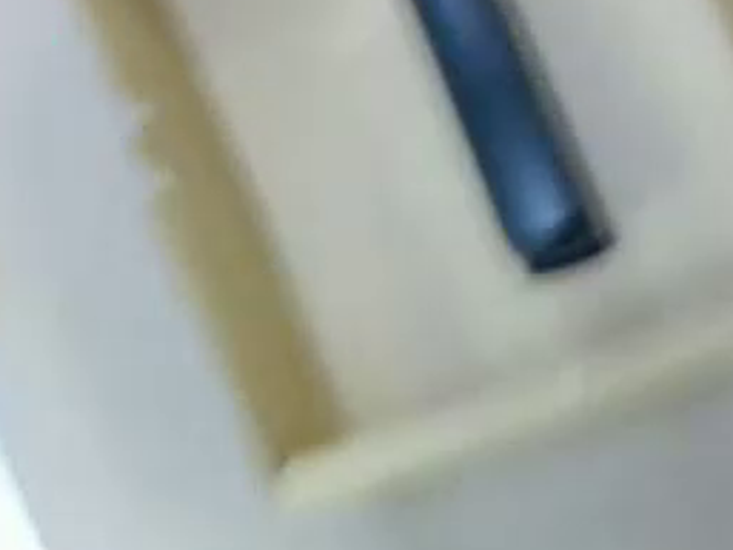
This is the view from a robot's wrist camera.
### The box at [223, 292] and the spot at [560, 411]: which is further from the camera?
the box at [223, 292]

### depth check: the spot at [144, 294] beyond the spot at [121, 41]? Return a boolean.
true

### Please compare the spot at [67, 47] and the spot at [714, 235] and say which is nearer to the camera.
the spot at [714, 235]

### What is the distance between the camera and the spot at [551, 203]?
about 30.2 cm

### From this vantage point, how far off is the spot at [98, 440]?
about 40.1 cm

